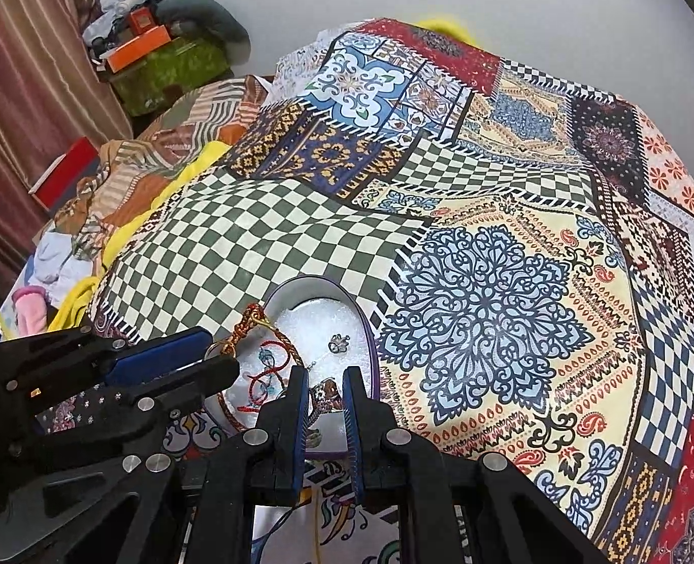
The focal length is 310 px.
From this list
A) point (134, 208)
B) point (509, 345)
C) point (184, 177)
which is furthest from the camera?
point (134, 208)

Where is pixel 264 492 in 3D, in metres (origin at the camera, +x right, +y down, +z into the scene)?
(-0.018, 0.050, 0.060)

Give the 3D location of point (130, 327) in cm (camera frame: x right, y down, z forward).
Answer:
(-18.2, 3.7, 21.7)

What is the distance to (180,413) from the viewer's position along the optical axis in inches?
4.14

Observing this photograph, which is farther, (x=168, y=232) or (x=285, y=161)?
(x=285, y=161)

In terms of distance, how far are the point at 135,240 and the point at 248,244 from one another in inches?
6.86

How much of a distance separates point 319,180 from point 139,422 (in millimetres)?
246

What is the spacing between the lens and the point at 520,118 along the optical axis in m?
0.38

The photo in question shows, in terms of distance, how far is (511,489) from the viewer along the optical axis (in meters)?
0.05

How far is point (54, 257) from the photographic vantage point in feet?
1.55

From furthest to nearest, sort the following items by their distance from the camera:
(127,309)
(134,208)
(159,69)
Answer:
1. (159,69)
2. (134,208)
3. (127,309)

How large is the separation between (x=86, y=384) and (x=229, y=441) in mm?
97

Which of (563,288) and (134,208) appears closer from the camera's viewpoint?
(563,288)

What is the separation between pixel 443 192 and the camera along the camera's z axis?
0.27 meters

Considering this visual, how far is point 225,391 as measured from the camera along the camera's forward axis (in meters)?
0.16

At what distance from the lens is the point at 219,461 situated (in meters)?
0.06

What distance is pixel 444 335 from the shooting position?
17.3cm

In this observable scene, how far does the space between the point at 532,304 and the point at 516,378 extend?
4.8 cm

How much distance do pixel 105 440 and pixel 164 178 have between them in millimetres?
682

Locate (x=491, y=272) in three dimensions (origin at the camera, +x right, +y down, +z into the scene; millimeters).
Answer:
(92, -7, 185)

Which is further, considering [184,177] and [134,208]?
[134,208]

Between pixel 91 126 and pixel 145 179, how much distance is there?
1.10 metres

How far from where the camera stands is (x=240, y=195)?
259 millimetres
